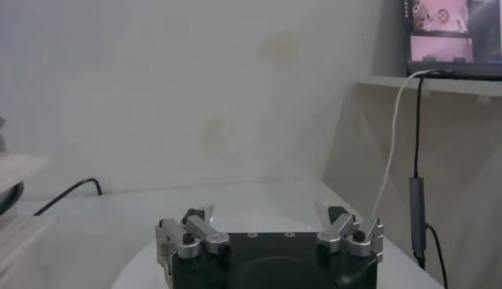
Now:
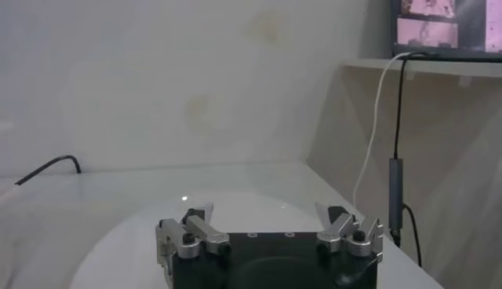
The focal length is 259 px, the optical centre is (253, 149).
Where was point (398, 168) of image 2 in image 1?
[418, 187]
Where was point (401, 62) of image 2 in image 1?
[418, 80]
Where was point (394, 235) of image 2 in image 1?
[419, 257]
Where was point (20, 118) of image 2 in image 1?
[47, 143]
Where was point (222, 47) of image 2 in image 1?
[237, 70]
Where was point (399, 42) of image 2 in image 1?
[413, 59]
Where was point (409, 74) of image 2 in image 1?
[427, 93]
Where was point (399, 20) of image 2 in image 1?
[412, 37]
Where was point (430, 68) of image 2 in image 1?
[448, 87]
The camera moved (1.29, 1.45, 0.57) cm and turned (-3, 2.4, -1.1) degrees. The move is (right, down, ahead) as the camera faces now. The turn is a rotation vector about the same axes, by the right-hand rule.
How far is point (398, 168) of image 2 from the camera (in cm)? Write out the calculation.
In image 1: (418, 187)
Lens distortion: small
Without the rotation = (418, 187) rotated by (3, -2.4, 1.1) degrees = (402, 175)
Disparity in y = 175 - 168 = 7 px, too small to triangulate
Depth ≈ 45.0 cm
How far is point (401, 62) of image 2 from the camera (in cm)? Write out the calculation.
In image 1: (418, 80)
Lens distortion: small
Without the rotation = (418, 80) rotated by (3, -2.4, 1.1) degrees = (407, 70)
Disparity in y = 70 - 62 = 8 px, too small to triangulate
Depth ≈ 47.2 cm
